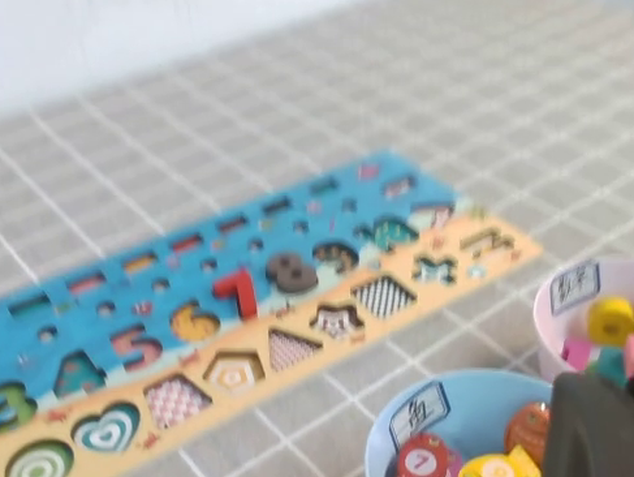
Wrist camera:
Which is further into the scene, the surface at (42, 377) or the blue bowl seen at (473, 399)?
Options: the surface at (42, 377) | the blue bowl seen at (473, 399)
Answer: the surface at (42, 377)
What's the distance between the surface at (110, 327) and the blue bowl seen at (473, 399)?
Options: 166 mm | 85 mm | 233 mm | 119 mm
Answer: 233 mm
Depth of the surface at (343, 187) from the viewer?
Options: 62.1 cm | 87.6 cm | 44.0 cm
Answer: 62.1 cm
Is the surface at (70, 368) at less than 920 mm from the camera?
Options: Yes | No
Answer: Yes
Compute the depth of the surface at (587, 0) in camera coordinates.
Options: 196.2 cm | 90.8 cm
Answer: 90.8 cm
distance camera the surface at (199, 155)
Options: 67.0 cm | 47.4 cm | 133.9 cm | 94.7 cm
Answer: 67.0 cm
